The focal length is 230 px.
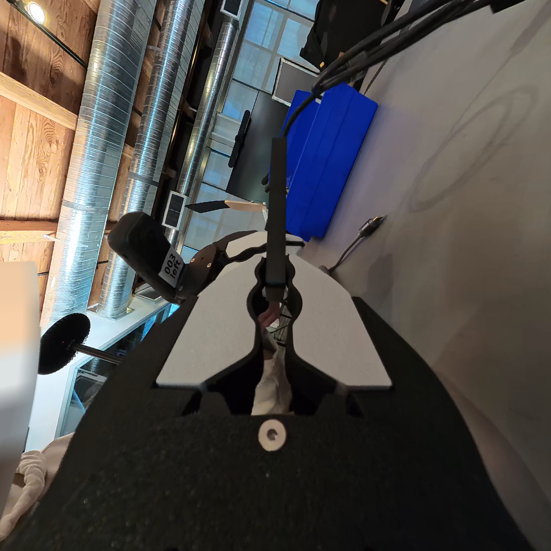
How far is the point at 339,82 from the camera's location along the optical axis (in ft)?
0.463

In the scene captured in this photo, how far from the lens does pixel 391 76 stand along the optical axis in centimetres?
40.8

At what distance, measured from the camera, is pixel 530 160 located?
10.9 centimetres

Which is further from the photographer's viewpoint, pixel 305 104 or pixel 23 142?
pixel 23 142

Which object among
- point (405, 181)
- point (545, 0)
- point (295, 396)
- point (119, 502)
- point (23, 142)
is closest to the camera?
point (119, 502)

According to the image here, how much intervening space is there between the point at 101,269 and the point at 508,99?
4697 millimetres

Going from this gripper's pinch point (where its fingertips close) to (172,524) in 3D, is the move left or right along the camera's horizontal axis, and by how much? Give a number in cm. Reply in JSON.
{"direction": "left", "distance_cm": 1.6}

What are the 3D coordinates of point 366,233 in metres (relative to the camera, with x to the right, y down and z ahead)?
(0.102, -0.047, 0.260)

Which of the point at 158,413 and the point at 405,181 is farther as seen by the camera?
the point at 405,181

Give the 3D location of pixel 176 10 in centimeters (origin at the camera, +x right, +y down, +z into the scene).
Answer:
(-118.1, -316.0, 275.4)

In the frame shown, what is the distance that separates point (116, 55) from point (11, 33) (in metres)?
0.752

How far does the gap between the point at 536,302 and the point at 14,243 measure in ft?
12.721

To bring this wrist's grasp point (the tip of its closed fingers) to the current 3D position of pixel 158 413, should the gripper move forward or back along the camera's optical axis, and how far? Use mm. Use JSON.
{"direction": "back", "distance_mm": 87}

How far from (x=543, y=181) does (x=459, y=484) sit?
0.127 m

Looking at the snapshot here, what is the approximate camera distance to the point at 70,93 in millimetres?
2554

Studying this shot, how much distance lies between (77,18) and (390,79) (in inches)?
146.96

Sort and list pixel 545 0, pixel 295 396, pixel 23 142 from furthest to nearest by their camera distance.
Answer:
1. pixel 23 142
2. pixel 295 396
3. pixel 545 0

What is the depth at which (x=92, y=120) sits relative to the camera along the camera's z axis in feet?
7.591

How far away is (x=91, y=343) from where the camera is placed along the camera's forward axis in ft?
9.813

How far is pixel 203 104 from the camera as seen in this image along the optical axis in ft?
13.831

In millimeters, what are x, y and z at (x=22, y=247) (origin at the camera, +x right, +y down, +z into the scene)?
(-2893, -317, 2647)

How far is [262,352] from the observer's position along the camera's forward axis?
8.2 centimetres

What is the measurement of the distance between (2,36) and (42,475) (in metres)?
3.383

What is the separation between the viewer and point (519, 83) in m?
0.132

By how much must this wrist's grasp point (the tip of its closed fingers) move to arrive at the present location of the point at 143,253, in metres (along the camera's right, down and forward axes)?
(-0.124, -0.011, 0.075)

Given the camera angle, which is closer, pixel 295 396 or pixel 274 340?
pixel 295 396

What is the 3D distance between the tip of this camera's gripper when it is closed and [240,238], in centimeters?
11.8
